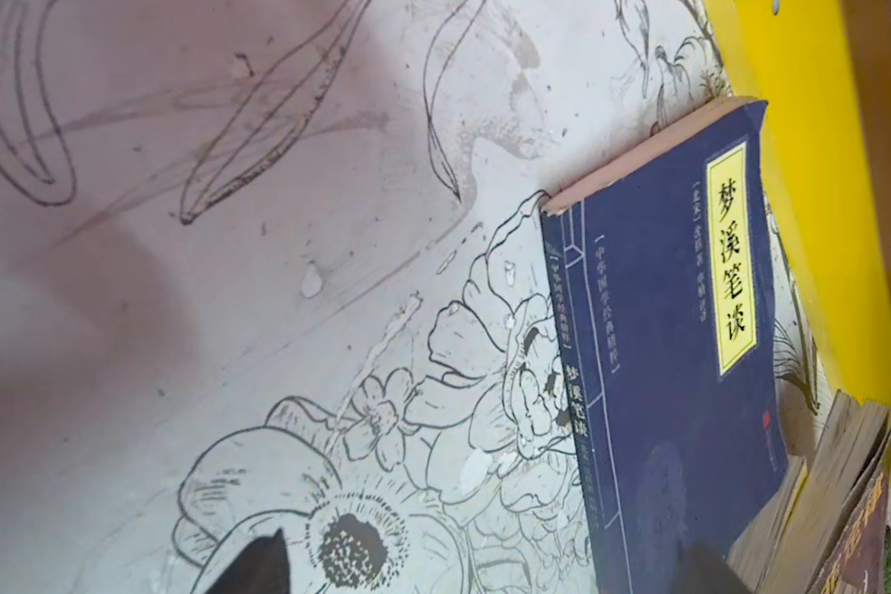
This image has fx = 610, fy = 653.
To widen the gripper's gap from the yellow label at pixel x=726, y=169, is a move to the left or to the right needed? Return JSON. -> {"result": "left"}
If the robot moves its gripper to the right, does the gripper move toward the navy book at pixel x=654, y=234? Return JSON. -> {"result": true}
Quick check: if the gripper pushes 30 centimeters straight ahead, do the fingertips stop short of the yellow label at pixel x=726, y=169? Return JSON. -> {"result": false}
